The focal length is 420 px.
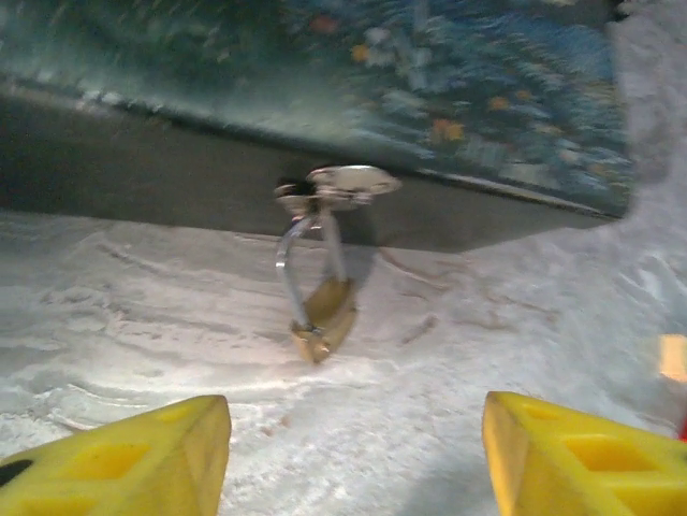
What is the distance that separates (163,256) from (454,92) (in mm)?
110

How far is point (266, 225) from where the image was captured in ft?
0.506

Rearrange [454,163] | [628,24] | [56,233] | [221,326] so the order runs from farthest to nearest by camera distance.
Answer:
1. [628,24]
2. [221,326]
3. [56,233]
4. [454,163]

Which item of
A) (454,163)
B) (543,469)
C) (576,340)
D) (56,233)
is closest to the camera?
(543,469)

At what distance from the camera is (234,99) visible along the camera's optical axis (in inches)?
3.19

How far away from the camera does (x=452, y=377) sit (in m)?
0.209

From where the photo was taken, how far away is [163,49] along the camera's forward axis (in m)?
0.075

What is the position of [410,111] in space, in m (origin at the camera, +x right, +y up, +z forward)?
(0.015, 0.037, 0.104)

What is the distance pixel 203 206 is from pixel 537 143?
0.343 feet

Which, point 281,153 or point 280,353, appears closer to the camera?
point 281,153

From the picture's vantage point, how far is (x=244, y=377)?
6.19 inches

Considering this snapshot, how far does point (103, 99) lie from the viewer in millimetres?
69

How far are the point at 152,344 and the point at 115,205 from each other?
0.159 ft

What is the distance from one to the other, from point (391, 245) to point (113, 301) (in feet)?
0.379

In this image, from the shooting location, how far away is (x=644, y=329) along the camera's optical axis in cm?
31.2

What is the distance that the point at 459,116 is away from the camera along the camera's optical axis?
0.372ft

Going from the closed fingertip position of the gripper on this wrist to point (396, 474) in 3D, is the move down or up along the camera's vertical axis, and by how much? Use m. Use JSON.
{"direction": "down", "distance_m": 0.060}

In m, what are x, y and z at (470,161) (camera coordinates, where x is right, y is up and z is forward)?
(0.033, 0.026, 0.113)

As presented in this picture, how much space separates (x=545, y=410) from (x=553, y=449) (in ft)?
0.050

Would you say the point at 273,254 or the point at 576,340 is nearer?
the point at 273,254

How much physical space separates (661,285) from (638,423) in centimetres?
11.7

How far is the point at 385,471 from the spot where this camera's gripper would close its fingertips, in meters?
0.106

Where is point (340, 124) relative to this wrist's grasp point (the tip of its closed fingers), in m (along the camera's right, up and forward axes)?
(-0.003, 0.065, 0.000)

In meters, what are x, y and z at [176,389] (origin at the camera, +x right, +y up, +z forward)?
(-0.060, -0.045, 0.145)

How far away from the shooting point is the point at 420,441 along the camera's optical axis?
0.634ft

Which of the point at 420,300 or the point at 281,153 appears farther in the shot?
the point at 420,300

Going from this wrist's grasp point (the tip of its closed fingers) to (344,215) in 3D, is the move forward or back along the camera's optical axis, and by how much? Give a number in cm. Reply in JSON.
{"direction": "forward", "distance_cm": 4.6}
